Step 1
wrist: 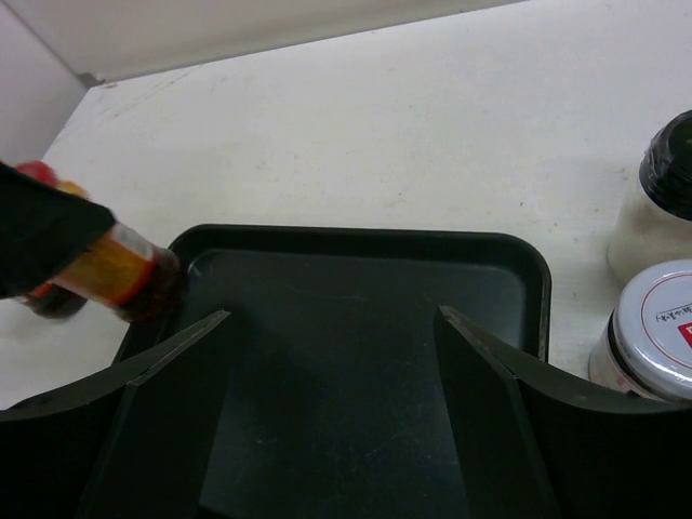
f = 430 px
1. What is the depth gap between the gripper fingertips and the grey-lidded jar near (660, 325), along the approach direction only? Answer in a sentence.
The grey-lidded jar near (660, 325) lies ahead of the gripper tips, along the gripper axis, by 13 mm.
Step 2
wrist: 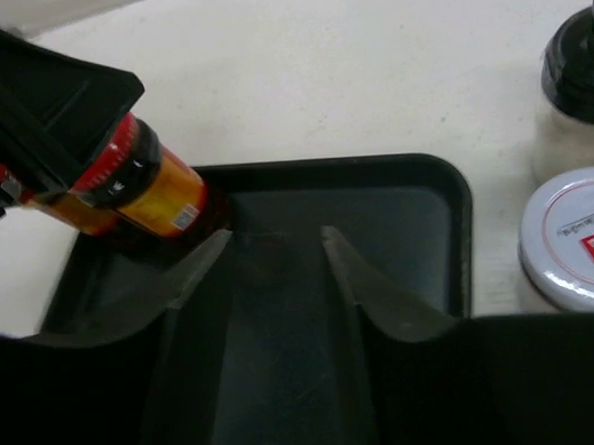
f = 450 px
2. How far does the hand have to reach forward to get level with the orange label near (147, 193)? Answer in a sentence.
Moving straight along its axis, the tool tip reaches the level of the orange label near (147, 193) after 108 mm.
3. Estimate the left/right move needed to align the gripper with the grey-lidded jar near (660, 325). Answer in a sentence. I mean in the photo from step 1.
Relative to the jaws, the side-to-side position of the grey-lidded jar near (660, 325) is 139 mm right.
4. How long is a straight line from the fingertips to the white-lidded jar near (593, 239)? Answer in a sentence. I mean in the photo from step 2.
Measured from the fingertips, the white-lidded jar near (593, 239) is 127 mm away.
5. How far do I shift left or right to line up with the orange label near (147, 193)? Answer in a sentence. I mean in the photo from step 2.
The arm's lateral step to align the jaws with the orange label near (147, 193) is 92 mm left.
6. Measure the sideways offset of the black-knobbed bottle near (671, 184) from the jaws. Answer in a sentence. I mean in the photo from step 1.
To line the gripper up with the black-knobbed bottle near (671, 184), it needs to move 160 mm right.
